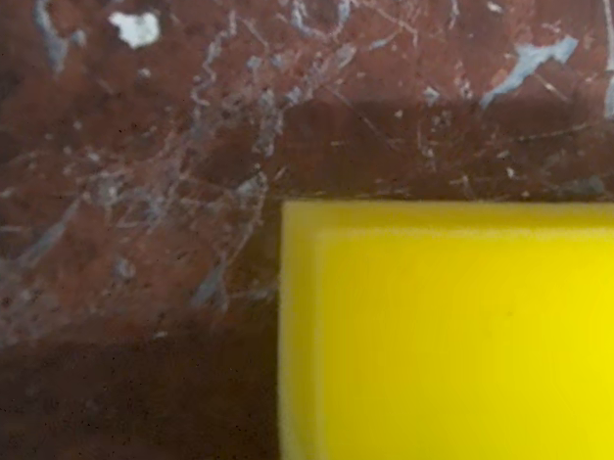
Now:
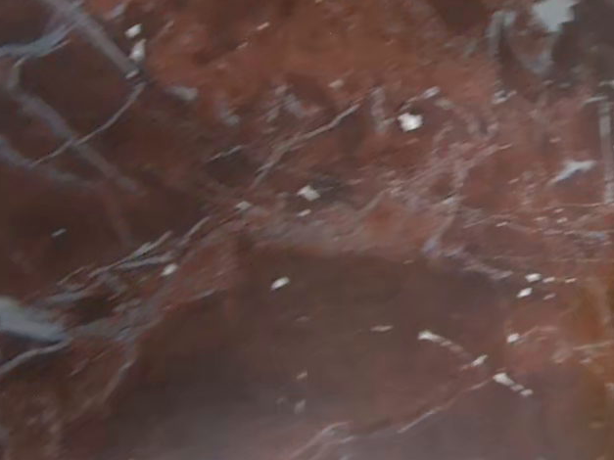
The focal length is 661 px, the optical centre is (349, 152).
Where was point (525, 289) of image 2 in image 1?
hidden
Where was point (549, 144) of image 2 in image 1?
[481, 19]
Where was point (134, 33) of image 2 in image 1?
out of view
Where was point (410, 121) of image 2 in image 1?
[138, 28]
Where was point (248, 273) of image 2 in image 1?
out of view
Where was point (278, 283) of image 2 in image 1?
out of view
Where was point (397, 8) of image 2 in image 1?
out of view
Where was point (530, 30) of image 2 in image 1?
out of view
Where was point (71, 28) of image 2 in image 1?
out of view
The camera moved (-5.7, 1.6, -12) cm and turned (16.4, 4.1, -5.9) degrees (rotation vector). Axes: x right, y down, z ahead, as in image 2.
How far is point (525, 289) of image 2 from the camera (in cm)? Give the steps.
Match in image 1: hidden, so can't triangulate
Depth ≈ 22.1 cm
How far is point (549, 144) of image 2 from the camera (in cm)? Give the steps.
Match in image 1: (481, 19)
Lens distortion: small, but non-square pixels can throw off triangulation
Depth ≈ 23.6 cm
